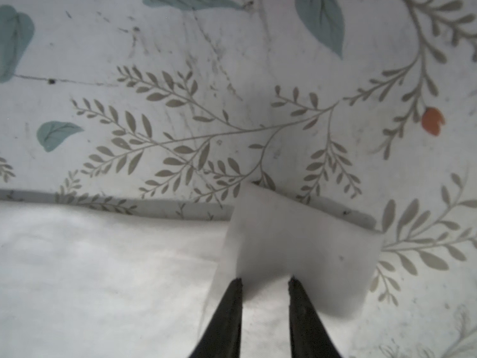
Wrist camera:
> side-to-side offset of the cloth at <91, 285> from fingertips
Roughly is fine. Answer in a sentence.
The arm's lateral step to align the jaws with the cloth at <91, 285> is 9cm left.
